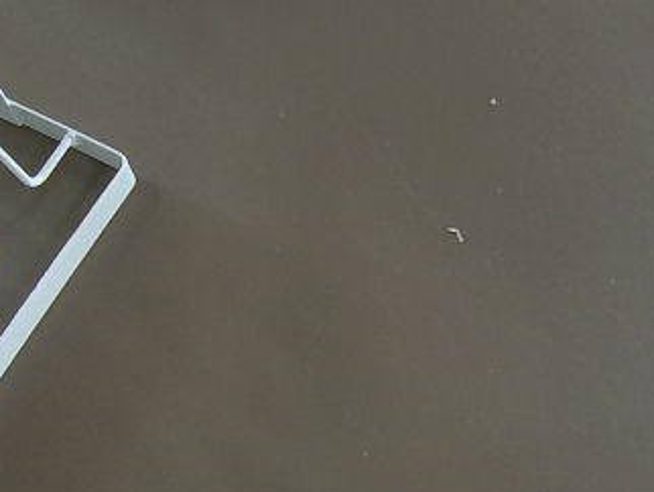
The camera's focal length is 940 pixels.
How far back from the lens is pixel (441, 413)? (Unit: cm) Format: JSON Answer: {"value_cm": 34}
In this picture, how far from the camera is pixel (281, 356)? (Unit: cm) Format: JSON Answer: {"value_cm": 35}
i need the depth for pixel (429, 106)
(Unit: cm) Format: JSON Answer: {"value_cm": 40}
which of pixel (317, 175) and pixel (226, 472) does the camera see from farther away
Format: JSON Answer: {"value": "pixel (317, 175)"}
camera to pixel (315, 381) distance pls
(Unit: cm) Format: JSON Answer: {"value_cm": 35}
